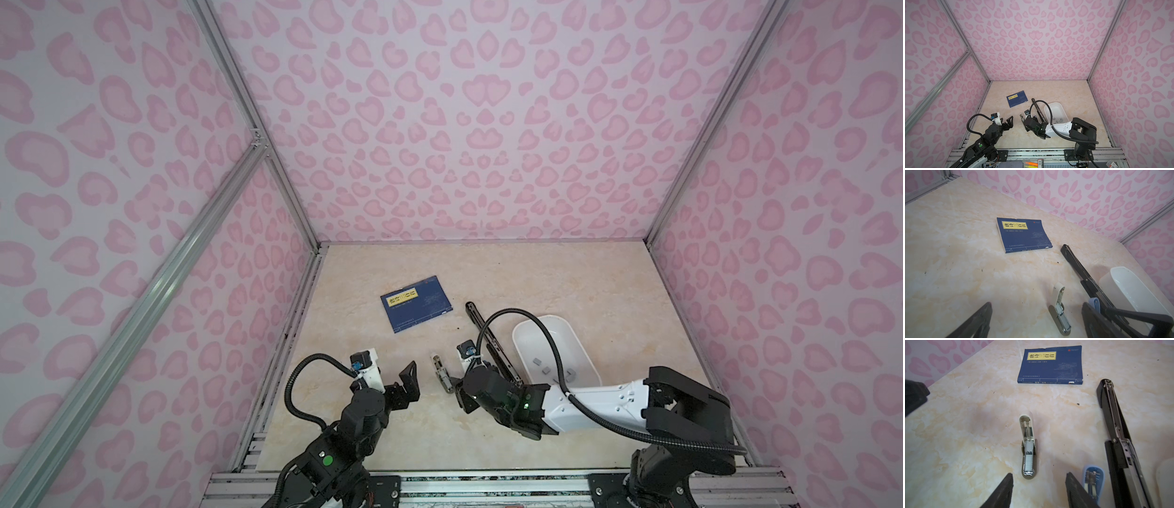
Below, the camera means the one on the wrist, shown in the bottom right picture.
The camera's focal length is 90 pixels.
Along the approach axis only, how far from the fingertips to the white stapler near (1028, 447)? I need it in centimeters. Digits only.
Answer:
7.3
Tell me whether the white stapler near (1028, 447) sits left of the fingers.
Answer:
yes
